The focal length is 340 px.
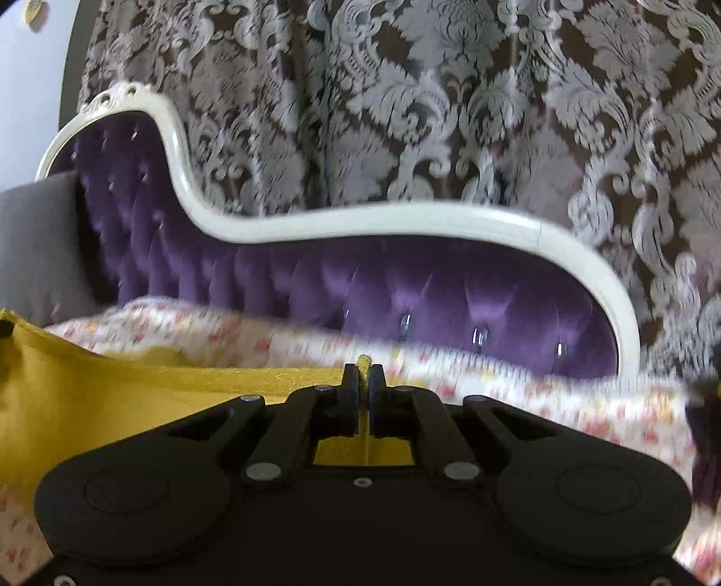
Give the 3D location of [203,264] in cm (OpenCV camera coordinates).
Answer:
(-30.6, -6.2, 59.2)

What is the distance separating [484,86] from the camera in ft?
1.134

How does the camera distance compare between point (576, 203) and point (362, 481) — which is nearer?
point (362, 481)

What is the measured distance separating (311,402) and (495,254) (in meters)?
0.343

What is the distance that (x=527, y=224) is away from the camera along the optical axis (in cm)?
36.6

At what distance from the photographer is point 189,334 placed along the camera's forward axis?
477 mm

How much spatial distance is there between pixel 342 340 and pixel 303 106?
0.375 metres

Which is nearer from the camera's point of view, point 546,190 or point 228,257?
point 546,190

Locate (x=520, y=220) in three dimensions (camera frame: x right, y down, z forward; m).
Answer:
(0.191, -0.093, 0.370)

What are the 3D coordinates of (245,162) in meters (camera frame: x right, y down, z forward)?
(-0.223, -0.255, 0.579)

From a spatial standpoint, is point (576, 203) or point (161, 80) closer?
point (576, 203)

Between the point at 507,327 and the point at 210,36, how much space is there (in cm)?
71.0

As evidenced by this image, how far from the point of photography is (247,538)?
39 mm

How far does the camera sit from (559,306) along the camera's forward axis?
0.347 meters

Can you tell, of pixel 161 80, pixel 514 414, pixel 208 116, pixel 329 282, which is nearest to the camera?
pixel 514 414

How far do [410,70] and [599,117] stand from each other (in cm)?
23.4

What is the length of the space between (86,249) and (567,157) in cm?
92.5

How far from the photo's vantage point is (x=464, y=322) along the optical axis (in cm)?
39.1

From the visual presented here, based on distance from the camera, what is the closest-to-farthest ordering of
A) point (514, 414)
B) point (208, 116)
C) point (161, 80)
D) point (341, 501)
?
point (341, 501) < point (514, 414) < point (208, 116) < point (161, 80)

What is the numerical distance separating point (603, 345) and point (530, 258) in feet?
0.486

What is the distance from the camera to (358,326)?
45.2 cm

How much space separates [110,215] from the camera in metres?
0.608

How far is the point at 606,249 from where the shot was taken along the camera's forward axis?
346mm
